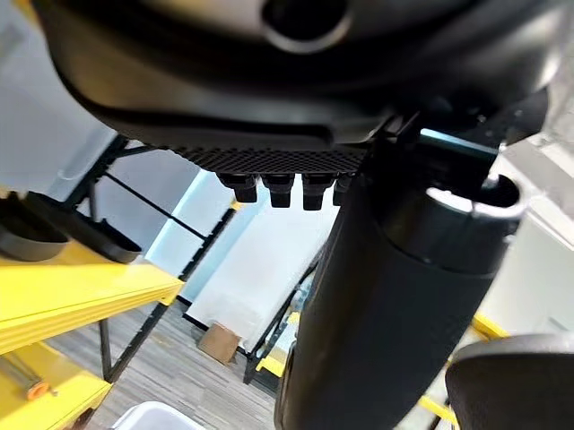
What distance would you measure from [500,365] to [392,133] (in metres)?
0.126

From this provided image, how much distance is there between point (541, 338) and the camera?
0.114 m

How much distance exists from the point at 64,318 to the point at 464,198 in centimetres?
57.4

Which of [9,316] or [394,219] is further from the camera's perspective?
[9,316]

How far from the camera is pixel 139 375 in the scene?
1.320m

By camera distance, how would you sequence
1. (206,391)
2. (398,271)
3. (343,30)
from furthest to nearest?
1. (206,391)
2. (398,271)
3. (343,30)

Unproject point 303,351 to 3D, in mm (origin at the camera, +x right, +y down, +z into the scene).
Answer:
(1, 43, 95)

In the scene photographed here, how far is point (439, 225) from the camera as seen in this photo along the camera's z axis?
0.197 ft

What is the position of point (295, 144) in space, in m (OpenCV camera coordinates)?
(-0.001, -0.021, 0.068)

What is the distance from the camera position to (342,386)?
0.272 ft

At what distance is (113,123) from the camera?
0.207 feet

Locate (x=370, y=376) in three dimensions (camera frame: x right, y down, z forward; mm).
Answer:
(21, 44, 80)

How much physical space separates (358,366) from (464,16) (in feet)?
0.278

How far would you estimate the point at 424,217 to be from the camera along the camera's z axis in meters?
0.061

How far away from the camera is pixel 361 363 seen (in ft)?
0.259

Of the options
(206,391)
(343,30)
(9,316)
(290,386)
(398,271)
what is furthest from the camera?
(206,391)

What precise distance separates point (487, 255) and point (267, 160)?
0.062 meters

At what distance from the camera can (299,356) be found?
98 millimetres

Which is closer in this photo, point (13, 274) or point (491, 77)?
point (491, 77)

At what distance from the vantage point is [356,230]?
0.074 metres

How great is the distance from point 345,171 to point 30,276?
56.8cm

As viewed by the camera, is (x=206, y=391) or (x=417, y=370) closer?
(x=417, y=370)

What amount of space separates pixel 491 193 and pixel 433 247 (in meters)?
0.019
